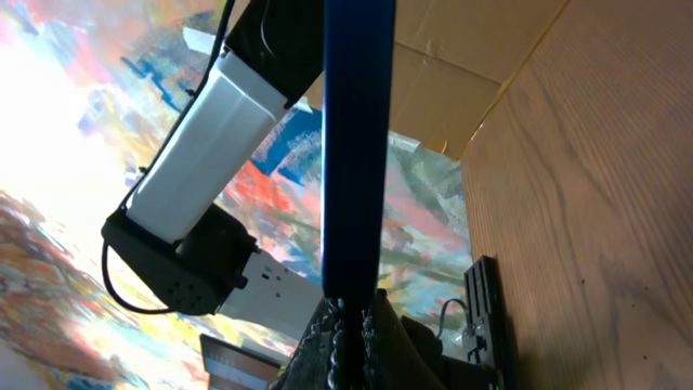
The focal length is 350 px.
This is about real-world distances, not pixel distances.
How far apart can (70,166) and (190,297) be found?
1.18 metres

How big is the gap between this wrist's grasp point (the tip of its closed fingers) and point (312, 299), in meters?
0.30

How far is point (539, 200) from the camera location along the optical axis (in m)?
0.50

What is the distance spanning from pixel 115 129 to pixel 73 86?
14.6 centimetres

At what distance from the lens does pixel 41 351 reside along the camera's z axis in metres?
2.61

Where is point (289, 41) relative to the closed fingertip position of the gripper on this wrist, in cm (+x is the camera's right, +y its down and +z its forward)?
(-3.1, -12.5, 11.3)

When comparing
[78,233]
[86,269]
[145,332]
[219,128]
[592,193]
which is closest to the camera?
[219,128]

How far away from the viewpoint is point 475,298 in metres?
0.54

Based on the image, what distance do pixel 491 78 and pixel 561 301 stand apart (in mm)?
493

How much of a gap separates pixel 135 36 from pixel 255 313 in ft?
2.63

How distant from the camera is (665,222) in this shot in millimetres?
315

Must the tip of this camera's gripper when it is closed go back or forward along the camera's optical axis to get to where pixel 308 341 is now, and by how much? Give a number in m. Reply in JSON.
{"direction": "back", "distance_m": 0.024}

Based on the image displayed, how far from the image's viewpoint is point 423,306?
1.38 m

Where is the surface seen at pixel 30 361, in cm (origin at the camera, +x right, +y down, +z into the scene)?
(-253.2, 136.2, 282.8)

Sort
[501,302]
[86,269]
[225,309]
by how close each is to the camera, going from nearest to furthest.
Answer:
1. [225,309]
2. [501,302]
3. [86,269]

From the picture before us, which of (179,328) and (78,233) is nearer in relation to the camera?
(78,233)

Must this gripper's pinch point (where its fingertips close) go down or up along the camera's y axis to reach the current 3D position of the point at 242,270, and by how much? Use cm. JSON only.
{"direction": "down", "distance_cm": 4.3}

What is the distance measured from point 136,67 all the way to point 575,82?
0.95 metres

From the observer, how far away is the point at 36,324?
2.27 meters

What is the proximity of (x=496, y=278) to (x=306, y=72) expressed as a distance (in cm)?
46.0

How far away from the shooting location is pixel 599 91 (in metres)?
0.46

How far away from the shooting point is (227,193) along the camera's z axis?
1152 millimetres

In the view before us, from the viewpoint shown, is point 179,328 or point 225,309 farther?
point 179,328

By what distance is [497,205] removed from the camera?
2.007 ft

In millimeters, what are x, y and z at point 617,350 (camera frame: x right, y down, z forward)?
(251, 144, 318)

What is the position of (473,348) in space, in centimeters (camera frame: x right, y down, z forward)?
(18.0, 21.3, 48.1)

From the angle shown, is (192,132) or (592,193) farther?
(592,193)
